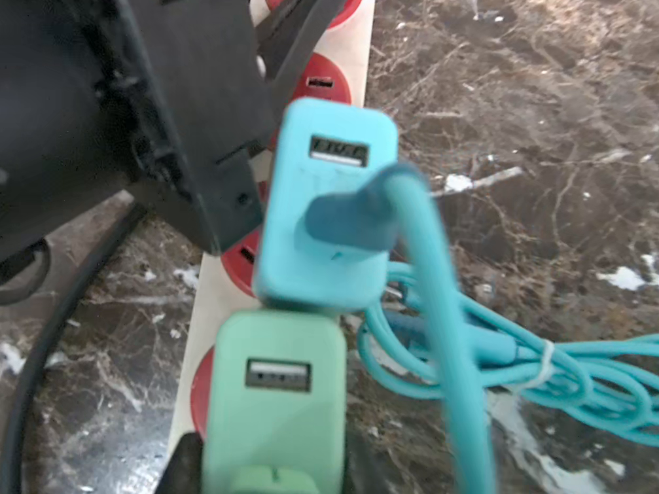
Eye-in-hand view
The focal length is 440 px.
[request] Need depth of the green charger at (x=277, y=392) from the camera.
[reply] 8.1 cm
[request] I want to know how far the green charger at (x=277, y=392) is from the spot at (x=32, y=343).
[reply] 13.0 cm
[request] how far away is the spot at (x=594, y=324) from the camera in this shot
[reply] 16.8 cm
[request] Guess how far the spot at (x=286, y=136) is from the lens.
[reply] 9.1 cm
